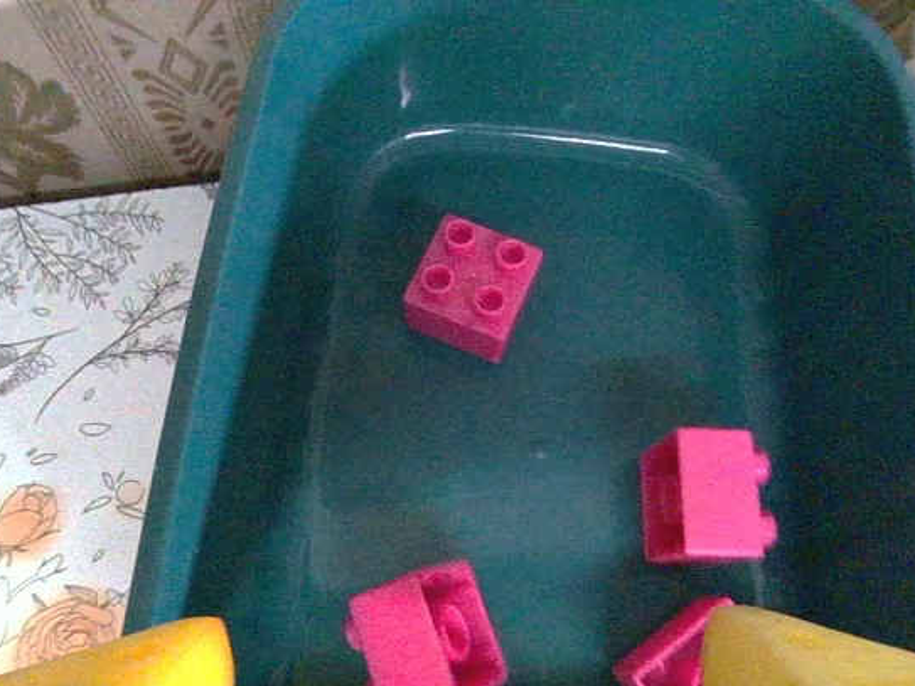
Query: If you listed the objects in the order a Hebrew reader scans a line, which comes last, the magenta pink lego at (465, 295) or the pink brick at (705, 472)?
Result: the magenta pink lego
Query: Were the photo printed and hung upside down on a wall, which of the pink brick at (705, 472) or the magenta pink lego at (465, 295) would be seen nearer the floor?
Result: the magenta pink lego
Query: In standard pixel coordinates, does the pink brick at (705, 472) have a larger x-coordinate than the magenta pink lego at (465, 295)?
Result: yes
